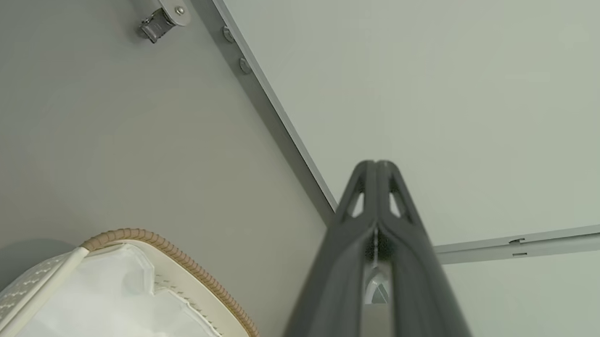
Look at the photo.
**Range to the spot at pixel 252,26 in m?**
0.687 m.

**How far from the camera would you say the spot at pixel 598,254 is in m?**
0.729 m.

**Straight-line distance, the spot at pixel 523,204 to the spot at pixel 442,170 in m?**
0.201 m.

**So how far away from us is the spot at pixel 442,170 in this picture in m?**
0.736 m.

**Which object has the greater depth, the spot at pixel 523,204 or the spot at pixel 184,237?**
The spot at pixel 523,204.

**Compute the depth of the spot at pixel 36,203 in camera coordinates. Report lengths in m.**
0.466 m.

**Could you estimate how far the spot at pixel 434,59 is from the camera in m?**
0.600 m.

